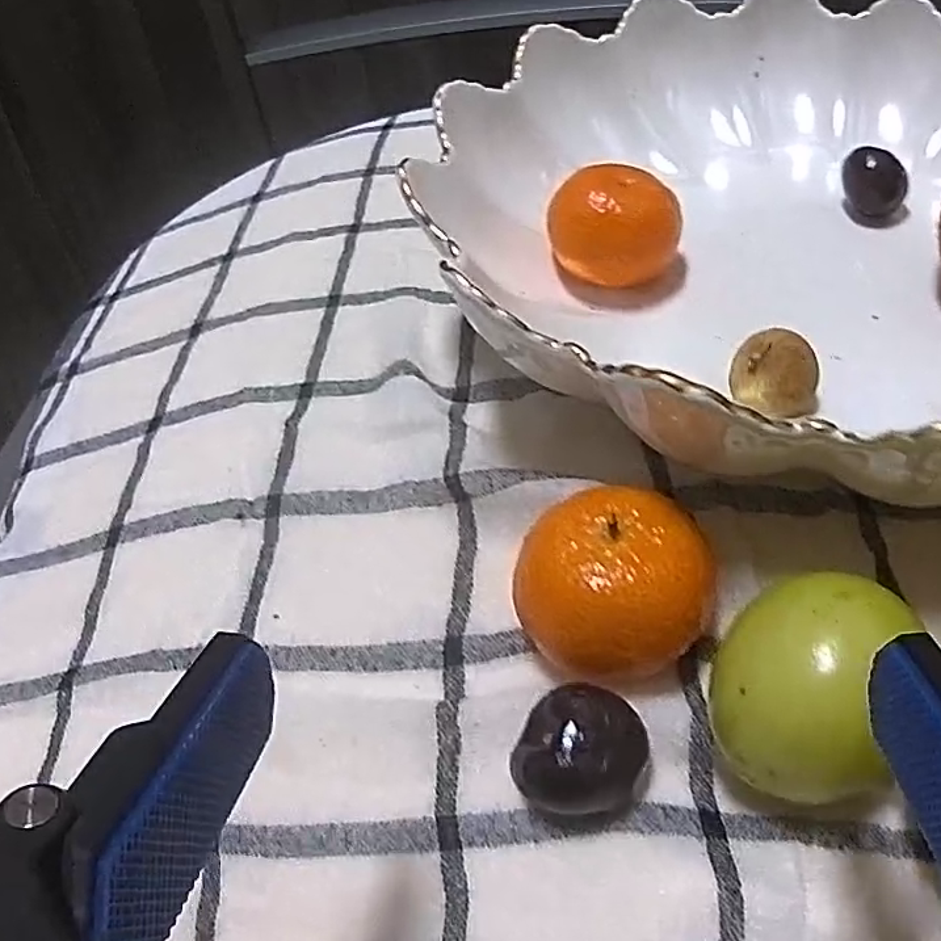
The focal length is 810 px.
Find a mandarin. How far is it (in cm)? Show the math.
Pixel: (613, 226)
Endpoints: (545, 233), (681, 233)
Apparent size = 681 − 545 = 136 px
Real size ≈ 4.7 cm
Distance from the camera = focal length × real size ÷ apparent size = 810 × 4.7 ÷ 136 = 28.0 cm
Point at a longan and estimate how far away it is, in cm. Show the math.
Pixel: (777, 369)
Endpoints: (729, 373), (819, 373)
Apparent size = 819 − 729 = 90 px
Real size ≈ 2.7 cm
Distance from the camera = focal length × real size ÷ apparent size = 810 × 2.7 ÷ 90 = 24.3 cm
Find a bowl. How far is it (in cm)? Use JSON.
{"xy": [844, 369], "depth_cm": 24.8}
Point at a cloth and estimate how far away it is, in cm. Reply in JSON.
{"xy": [341, 450], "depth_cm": 25.5}
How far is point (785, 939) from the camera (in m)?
0.140
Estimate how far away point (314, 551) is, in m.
0.227
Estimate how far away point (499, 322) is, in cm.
19.2
